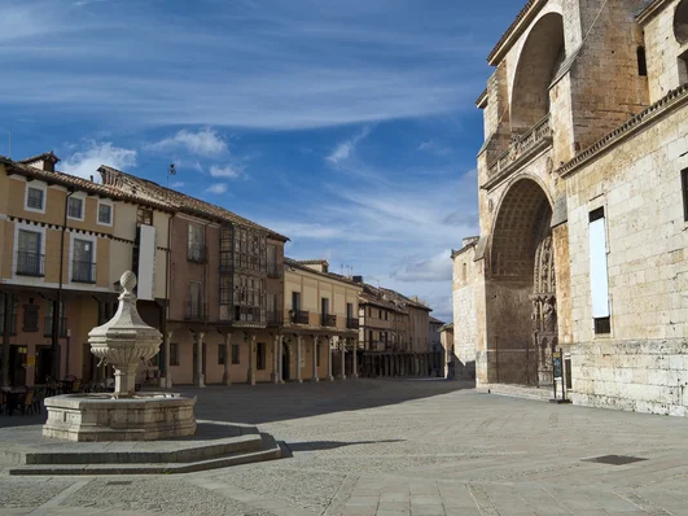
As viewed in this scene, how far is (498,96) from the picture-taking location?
2799 centimetres

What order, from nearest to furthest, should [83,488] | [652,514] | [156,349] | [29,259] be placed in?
1. [652,514]
2. [83,488]
3. [156,349]
4. [29,259]

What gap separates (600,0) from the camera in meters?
20.4

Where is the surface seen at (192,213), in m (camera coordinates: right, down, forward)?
(-7.32, -2.16, 32.27)

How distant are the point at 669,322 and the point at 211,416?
34.8 feet

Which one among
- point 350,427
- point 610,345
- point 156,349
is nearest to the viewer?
point 156,349

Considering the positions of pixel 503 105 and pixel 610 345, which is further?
pixel 503 105

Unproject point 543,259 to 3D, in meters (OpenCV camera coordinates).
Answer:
(7.93, 0.08, 26.28)

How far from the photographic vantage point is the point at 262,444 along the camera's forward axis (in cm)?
986

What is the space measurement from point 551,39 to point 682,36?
717 cm

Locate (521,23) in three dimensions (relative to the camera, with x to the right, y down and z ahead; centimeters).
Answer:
(688, -906, 2564)

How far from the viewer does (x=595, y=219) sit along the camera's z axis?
17.3 meters

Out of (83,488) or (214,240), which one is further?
(214,240)

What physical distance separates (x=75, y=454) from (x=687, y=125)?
1278 cm

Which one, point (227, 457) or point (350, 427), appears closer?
point (227, 457)

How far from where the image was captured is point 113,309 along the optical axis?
28.4 m

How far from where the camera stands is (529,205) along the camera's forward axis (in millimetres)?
26305

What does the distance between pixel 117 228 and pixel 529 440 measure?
21.8 meters

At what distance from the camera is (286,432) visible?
12.8m

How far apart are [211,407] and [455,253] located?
28.3m

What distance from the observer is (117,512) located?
618 cm

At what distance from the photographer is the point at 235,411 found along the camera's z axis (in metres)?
17.7

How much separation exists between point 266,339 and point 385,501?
31830 millimetres
